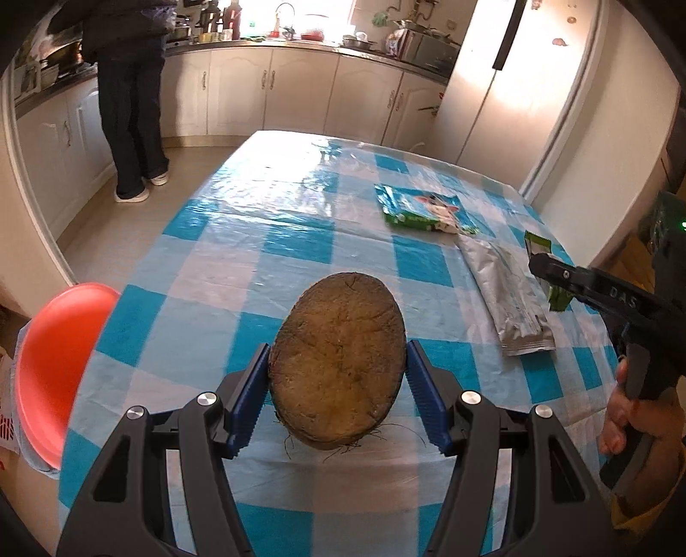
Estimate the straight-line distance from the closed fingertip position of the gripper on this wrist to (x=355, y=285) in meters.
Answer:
0.033

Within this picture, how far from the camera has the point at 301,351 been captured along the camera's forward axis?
11.1 cm

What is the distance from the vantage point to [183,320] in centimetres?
14.5

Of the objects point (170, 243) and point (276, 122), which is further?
point (276, 122)

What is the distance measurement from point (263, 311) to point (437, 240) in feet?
0.643

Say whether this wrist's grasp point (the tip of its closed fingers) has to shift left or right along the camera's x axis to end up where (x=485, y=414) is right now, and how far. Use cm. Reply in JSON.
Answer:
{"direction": "right", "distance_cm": 4.4}

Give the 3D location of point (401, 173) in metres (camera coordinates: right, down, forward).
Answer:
(0.094, -0.162, 0.371)

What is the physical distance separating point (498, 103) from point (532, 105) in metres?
0.196

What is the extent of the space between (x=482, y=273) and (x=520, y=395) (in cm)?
11.9

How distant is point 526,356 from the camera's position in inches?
7.21

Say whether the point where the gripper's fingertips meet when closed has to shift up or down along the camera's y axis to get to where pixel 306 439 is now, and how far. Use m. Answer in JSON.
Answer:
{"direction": "down", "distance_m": 0.028}

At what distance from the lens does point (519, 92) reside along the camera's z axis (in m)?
0.551

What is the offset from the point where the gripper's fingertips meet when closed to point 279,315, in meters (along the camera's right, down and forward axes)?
(-0.038, -0.011, 0.035)

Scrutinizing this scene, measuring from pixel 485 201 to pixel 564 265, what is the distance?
29.5cm

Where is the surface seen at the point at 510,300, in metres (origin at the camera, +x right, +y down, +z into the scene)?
(0.158, 0.019, 0.205)

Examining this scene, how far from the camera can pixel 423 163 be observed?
1.403 ft

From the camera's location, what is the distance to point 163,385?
0.115 metres

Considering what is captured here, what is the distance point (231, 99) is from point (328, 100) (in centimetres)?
63.7

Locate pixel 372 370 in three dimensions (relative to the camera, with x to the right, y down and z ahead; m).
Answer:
(0.014, 0.039, 0.108)

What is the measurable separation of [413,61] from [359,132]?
66.7cm

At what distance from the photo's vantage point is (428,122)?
149.3 cm

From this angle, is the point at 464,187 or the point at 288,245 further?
the point at 464,187

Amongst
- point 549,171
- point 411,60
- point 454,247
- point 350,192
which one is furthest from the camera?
point 411,60

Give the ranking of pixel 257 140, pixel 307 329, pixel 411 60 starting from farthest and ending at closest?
pixel 411 60, pixel 257 140, pixel 307 329

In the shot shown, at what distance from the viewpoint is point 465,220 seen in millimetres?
295

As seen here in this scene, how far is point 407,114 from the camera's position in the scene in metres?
1.459

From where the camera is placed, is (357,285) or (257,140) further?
(257,140)
